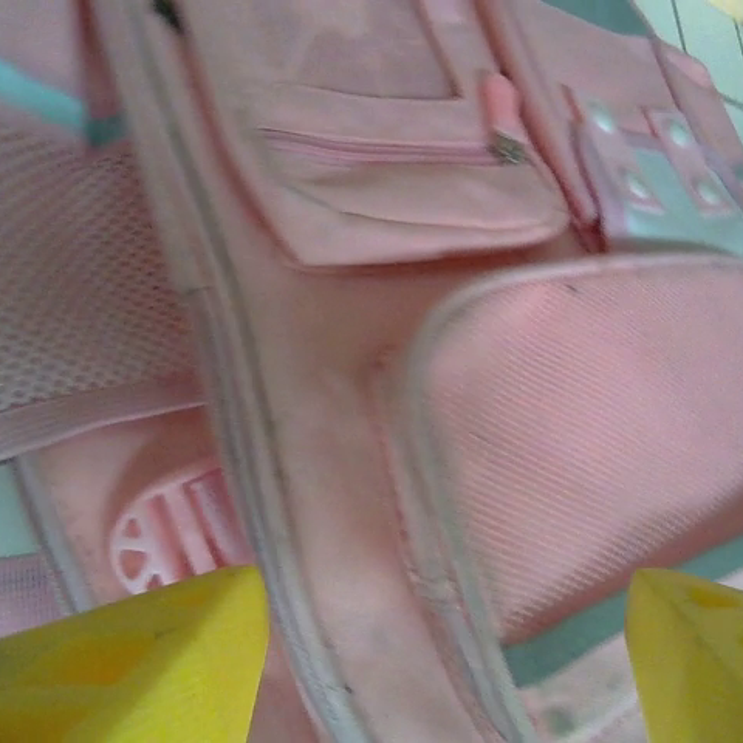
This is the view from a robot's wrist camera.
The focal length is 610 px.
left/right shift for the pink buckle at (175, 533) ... 6.8 centimetres to the left.
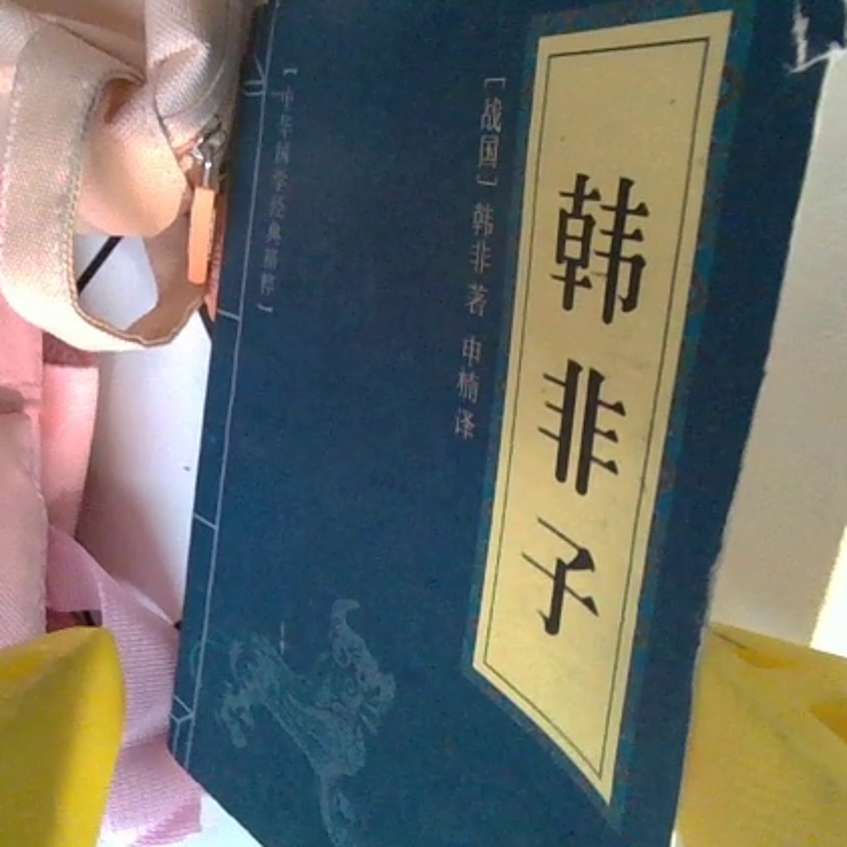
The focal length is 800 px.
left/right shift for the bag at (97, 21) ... 5.8 centimetres to the left.
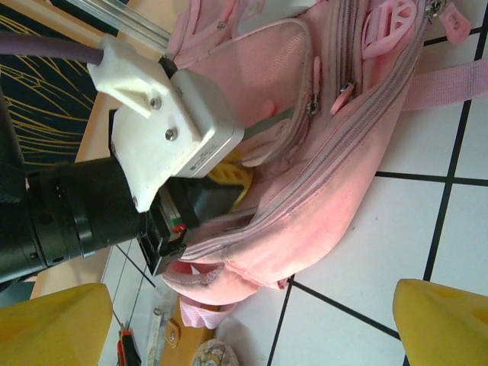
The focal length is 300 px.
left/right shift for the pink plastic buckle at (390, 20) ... 8.9 centimetres to the right.
